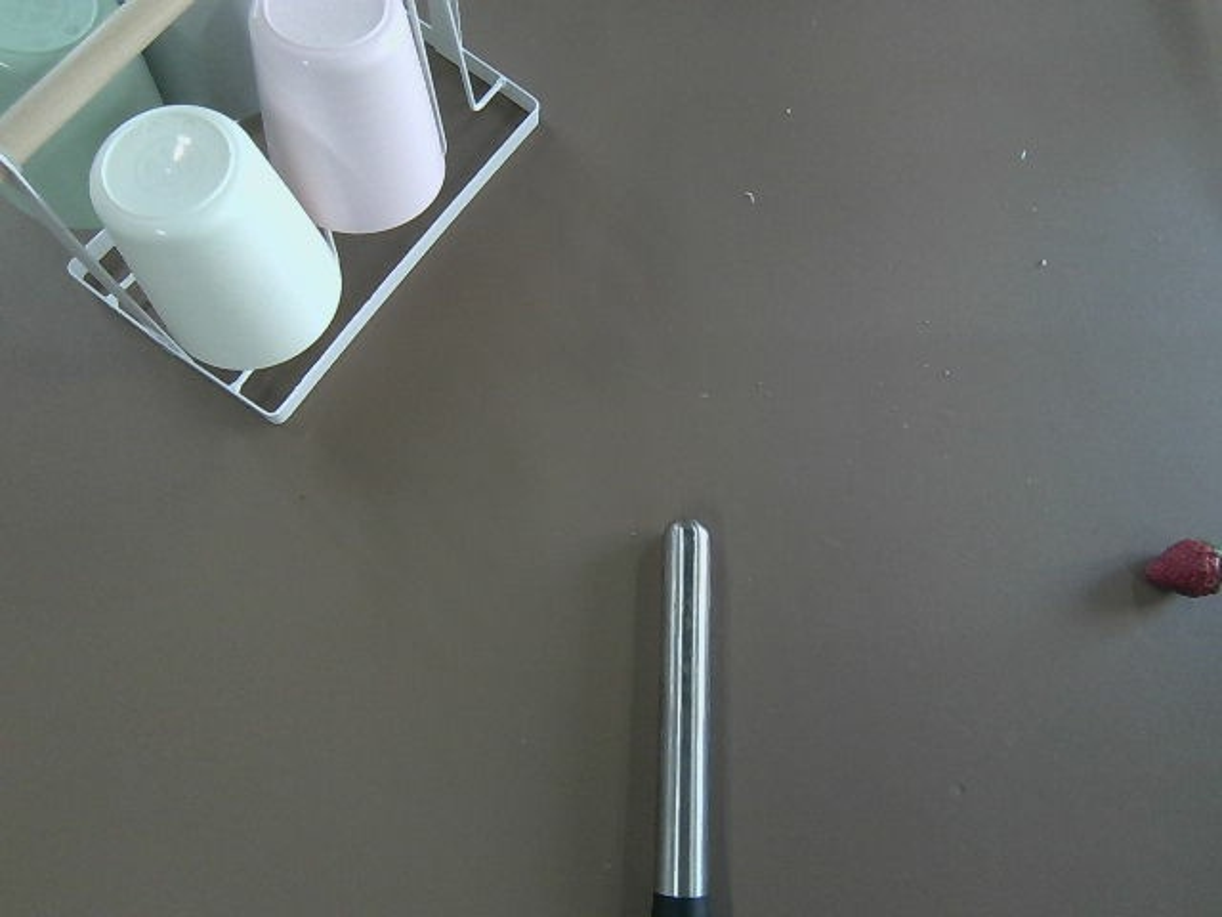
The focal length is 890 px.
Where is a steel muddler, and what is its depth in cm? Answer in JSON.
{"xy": [682, 719], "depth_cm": 42.2}
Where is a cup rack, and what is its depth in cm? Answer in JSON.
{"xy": [283, 409], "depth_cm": 44.4}
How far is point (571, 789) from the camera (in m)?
0.423
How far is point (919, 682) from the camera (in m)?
0.454
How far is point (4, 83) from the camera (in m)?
0.310
